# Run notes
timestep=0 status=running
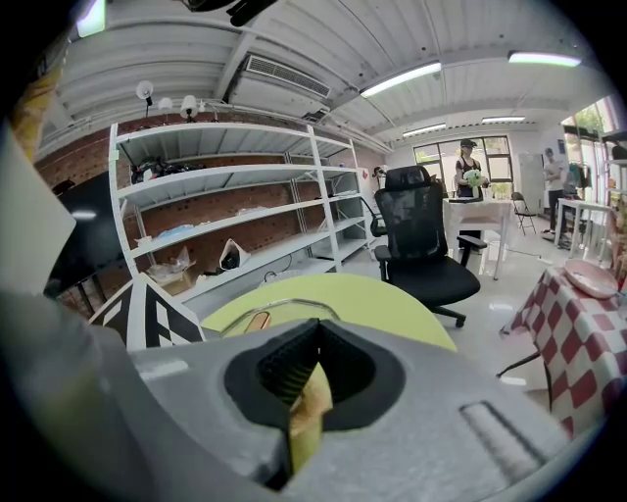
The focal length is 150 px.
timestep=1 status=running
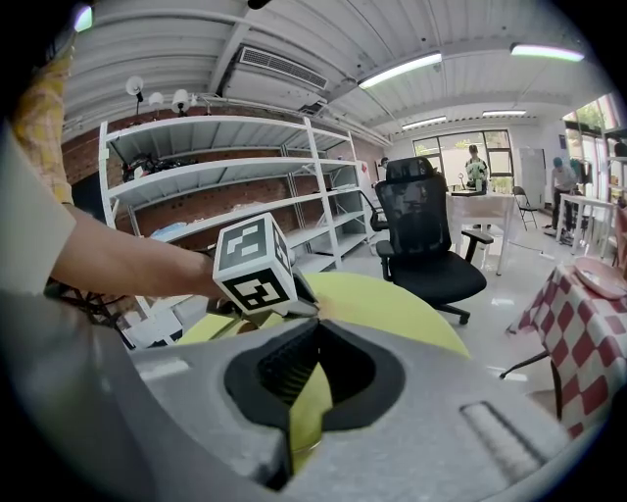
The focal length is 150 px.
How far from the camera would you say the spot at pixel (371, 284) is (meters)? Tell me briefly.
It's about 0.4 m away.
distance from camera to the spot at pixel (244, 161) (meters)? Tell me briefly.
About 1.1 m from the camera.
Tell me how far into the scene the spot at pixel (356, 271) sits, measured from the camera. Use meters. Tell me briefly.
The camera is 1.9 m from the spot at pixel (356, 271).
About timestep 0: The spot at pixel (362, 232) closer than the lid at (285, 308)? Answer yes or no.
no
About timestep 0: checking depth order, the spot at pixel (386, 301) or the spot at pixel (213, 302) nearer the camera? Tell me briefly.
Should be the spot at pixel (386, 301).
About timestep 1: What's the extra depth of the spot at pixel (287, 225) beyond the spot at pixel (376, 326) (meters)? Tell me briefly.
Just about 2.0 m.
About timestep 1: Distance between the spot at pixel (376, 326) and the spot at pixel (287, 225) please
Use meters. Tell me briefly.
Roughly 2.1 m in a straight line.
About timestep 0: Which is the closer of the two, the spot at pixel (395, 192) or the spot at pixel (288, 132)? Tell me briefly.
It looks like the spot at pixel (395, 192) is nearer.
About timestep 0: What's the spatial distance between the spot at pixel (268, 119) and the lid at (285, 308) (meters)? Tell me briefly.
About 2.7 m, straight-line.
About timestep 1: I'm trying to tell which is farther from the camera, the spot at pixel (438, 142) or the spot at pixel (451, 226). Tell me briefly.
The spot at pixel (438, 142), it's more distant.
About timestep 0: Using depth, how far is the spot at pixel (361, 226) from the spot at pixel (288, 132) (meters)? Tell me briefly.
About 2.0 m apart.
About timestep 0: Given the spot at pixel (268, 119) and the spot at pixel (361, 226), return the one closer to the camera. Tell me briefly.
the spot at pixel (268, 119)
